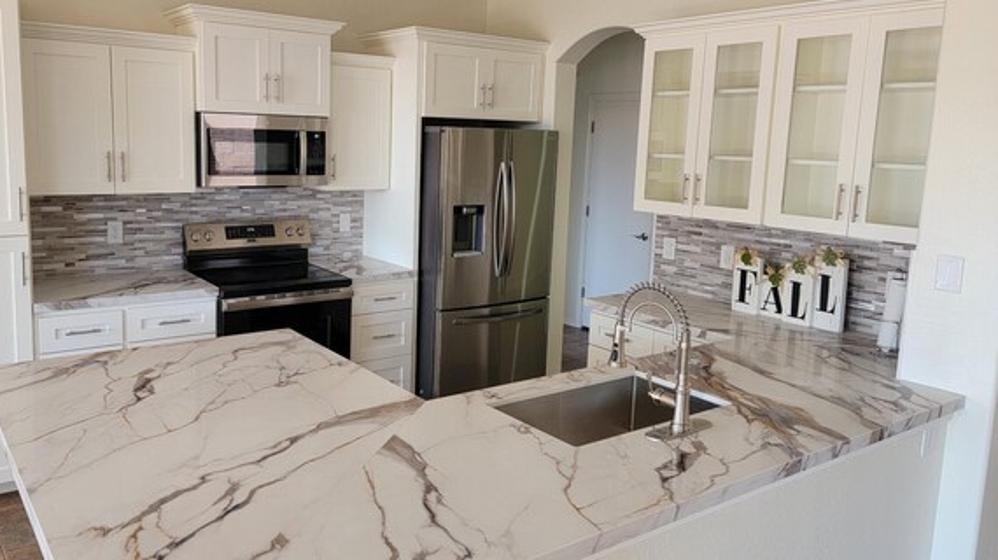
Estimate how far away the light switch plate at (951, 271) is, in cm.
238.7
